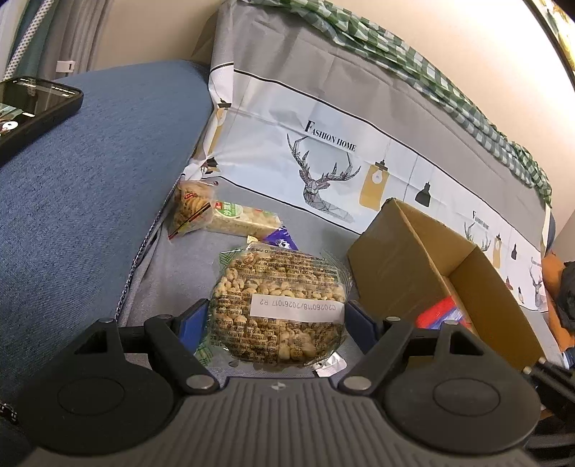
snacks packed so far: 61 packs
Q: For the deer-print cover near 341,162 and the grey sofa seat near 172,266, whose distance to the camera is larger?
A: deer-print cover
Q: Let me know the depth of point 425,272. Measure in centimeters.
A: 28
Q: The cracker bag near 190,208 is how far from the camera, in centimeters?
A: 28
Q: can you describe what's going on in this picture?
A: a dark gripper is reaching over a sofa, with a clear bag of small round tan snacks right by its jaws. a few other packaged snacks lie behind the bag and an open box stands to the right. the back of the sofa is draped with fabric printed with deer heads and lamps.
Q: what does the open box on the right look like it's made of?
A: it looks like it's made of cardboard.
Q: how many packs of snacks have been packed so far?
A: 61 packs have been packed so far.
Q: I'm wondering how far the grey sofa seat near 172,266 is from the point near 244,219. Measure in centimeters.
A: 12
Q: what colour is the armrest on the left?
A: it's blue.
